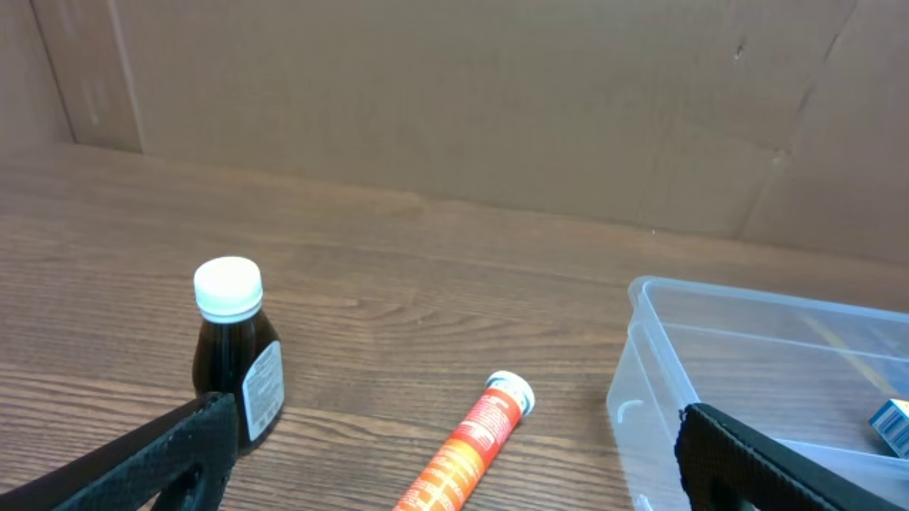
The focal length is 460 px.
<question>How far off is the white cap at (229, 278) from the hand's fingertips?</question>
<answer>approximately 0.162 meters</answer>
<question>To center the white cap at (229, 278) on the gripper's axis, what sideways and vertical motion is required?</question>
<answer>left by 0.106 meters; down by 0.032 meters</answer>
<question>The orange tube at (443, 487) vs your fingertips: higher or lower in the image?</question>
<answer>lower</answer>
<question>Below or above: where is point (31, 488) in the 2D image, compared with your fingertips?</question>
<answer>below</answer>
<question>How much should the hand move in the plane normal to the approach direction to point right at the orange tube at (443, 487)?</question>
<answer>left by 0.006 meters; down by 0.131 meters</answer>
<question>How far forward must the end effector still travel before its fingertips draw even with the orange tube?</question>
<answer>approximately 0.083 meters</answer>
